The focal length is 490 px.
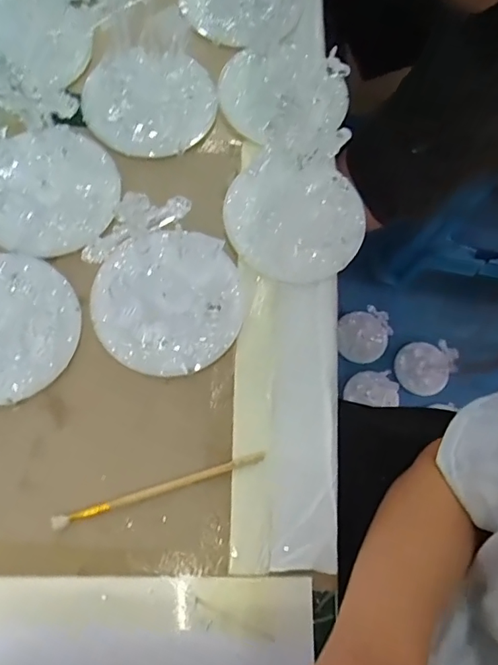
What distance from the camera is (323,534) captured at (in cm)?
38.1

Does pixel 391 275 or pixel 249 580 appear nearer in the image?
pixel 249 580

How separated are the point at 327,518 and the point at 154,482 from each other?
139mm

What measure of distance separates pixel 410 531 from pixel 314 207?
0.286 meters

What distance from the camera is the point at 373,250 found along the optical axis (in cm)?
112.4

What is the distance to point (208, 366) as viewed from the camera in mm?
415

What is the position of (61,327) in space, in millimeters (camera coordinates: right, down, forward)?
(-155, -4, 404)

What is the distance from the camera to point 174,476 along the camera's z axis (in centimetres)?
38.5

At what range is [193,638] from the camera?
13.90 inches

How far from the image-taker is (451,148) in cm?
107.6

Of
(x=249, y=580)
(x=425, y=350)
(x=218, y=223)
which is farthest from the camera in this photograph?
(x=425, y=350)

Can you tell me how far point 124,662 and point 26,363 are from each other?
0.763 ft

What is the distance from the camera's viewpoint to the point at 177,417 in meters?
0.393

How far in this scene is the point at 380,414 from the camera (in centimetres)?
62.6

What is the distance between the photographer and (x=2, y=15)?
1.556 feet

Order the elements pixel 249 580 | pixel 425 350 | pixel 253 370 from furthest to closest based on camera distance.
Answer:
1. pixel 425 350
2. pixel 253 370
3. pixel 249 580

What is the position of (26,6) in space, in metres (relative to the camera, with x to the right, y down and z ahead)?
(-0.221, -0.324, 0.486)

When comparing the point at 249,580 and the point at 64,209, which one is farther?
the point at 64,209

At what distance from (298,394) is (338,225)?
0.160m

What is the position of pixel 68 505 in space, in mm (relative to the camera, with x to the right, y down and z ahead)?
(-139, 133, 373)

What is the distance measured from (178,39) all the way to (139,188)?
152 millimetres

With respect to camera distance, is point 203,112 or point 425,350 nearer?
point 203,112

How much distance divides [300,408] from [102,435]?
16.4cm
